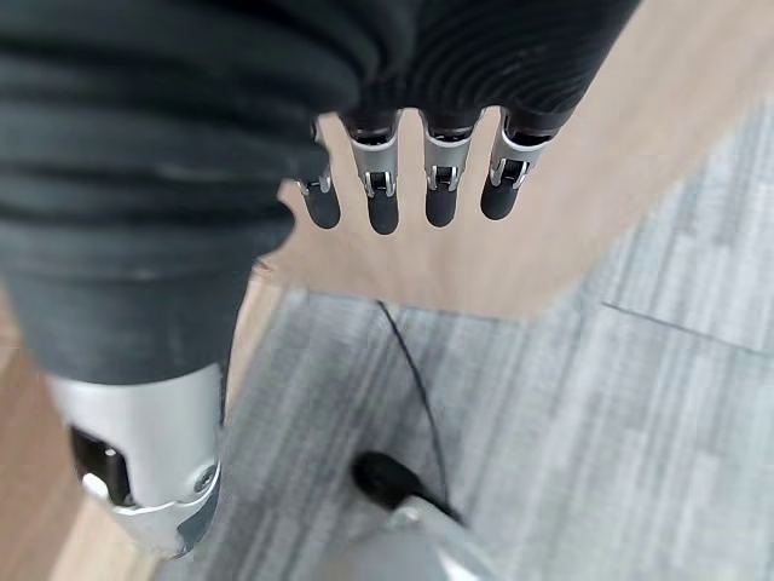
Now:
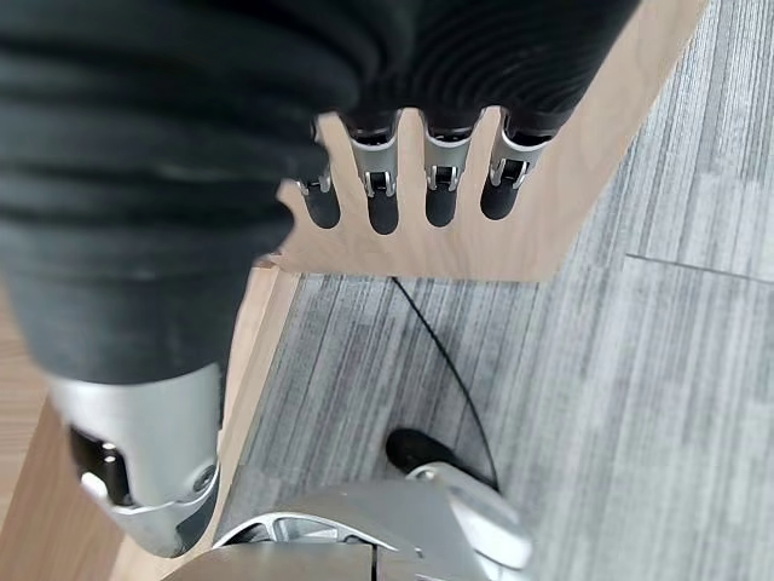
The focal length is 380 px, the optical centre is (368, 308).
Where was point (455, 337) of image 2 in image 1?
[433, 364]
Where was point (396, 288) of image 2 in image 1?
[380, 311]
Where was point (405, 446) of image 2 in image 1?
[375, 470]
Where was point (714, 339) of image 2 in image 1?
[673, 392]
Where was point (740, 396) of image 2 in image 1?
[692, 448]
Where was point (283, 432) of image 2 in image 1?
[250, 446]
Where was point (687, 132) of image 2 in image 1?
[670, 192]
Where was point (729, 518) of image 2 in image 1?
[671, 561]
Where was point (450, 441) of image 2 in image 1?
[417, 468]
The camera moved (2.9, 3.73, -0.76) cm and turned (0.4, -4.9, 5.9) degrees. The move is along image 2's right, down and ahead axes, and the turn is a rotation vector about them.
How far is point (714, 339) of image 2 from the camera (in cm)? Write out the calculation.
In image 1: (673, 392)
Lens distortion: small
Corrected for the turn = (673, 392) rotated by (-0.4, 4.9, -5.9) degrees = (739, 365)
Parallax in y = 365 - 339 = 26 px
Pixels from centre = 365 - 308 = 57 px
Depth = (focal length * move down - pixels from centre * move ahead) / parallax = (380 * 3.73 - 57 * (-0.76)) / 26 = (1417.4 - (-43.32)) / 26 = 1460.72 / 26 = 56.2 cm
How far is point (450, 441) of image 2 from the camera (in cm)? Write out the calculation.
In image 1: (417, 468)
Lens distortion: small
Corrected for the turn = (417, 468) rotated by (-0.4, 4.9, -5.9) degrees = (467, 466)
Parallax in y = 466 - 441 = 25 px
Pixels from centre = 466 - 308 = 158 px
Depth = (focal length * move down - pixels from centre * move ahead) / parallax = (380 * 3.73 - 158 * (-0.76)) / 25 = (1417.4 - (-120.08)) / 25 = 1537.48 / 25 = 61.5 cm
